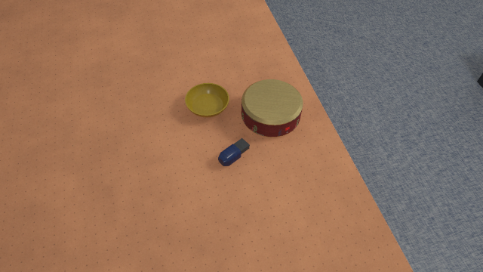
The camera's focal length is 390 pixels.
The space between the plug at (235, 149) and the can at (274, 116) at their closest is 2.4 cm.
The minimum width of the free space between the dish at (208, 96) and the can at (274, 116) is 1.9 cm.
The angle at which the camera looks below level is 53°.
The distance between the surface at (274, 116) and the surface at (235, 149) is 6.8 cm.
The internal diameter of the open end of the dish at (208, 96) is 6.0 cm.
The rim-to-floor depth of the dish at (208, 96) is 1.3 cm.
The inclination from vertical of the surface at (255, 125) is 1°.
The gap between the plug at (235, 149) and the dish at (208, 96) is 5.3 cm.
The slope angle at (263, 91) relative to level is 0°.
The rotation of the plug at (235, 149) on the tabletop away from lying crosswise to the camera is 42°.
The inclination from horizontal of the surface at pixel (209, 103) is 0°.
